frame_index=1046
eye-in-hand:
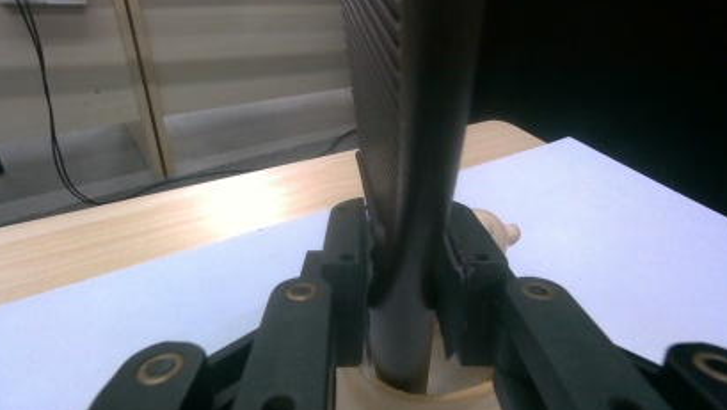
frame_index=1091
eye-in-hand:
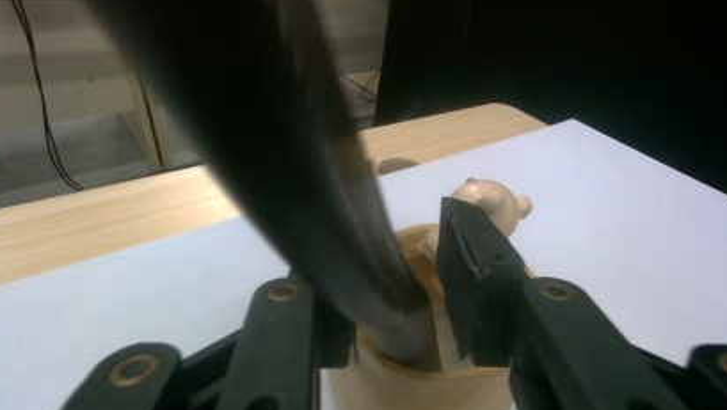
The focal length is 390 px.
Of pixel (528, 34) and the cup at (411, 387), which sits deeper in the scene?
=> pixel (528, 34)
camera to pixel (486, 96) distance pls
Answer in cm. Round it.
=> 131 cm
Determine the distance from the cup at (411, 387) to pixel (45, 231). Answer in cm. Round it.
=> 28 cm
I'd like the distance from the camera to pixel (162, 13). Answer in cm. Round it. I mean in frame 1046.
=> 109 cm
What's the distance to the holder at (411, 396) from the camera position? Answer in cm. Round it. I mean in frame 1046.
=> 9 cm
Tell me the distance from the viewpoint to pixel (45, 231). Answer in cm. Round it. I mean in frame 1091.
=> 25 cm
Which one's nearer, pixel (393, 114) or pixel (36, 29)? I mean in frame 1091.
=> pixel (36, 29)
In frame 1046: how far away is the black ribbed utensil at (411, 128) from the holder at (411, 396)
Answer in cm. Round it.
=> 7 cm
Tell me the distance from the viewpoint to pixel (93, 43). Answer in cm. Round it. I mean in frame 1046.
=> 102 cm
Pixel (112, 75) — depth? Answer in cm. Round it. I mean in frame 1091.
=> 109 cm
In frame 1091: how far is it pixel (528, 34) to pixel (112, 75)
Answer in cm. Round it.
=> 121 cm
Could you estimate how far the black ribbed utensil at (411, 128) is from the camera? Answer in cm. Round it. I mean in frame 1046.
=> 6 cm
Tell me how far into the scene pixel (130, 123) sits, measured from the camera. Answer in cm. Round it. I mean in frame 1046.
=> 131 cm
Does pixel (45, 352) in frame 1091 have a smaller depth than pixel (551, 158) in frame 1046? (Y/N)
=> Y
